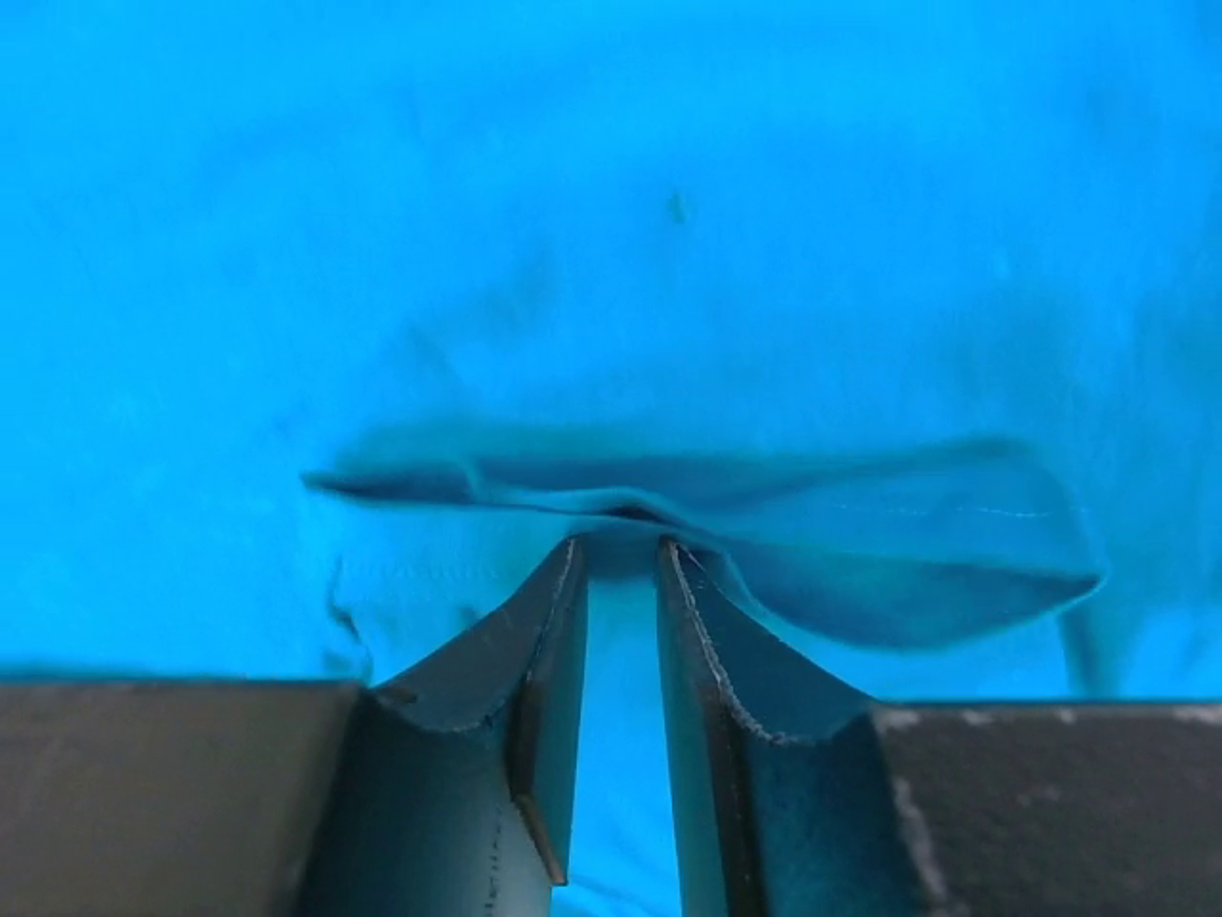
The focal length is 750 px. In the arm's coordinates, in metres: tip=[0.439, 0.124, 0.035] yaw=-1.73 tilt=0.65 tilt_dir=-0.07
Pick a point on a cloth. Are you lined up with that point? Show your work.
Cloth: at (829, 291)
Going straight down, the gripper lands at: (624, 539)
Error right in the picture ≈ 0.040 m
Error up in the picture ≈ 0.052 m
Picture right, in the arm's axes = (cos(yaw), sin(yaw)) = (cos(-1.73), sin(-1.73)) = (-0.159, -0.987)
Picture up, in the arm's axes = (-sin(yaw), cos(yaw)) = (0.987, -0.159)
Move = error right * picture right + error up * picture up = 0.040 * (-0.159, -0.987) + 0.052 * (0.987, -0.159) = (0.045, -0.048) m
Target = tip + move = (0.439, 0.124) + (0.045, -0.048) = (0.484, 0.076) m
Length of the move = sqrt(0.045^2 + (-0.048)^2) = 0.066 m
Lined up (within 0.02 m)? 0.066 >= 0.02, so no
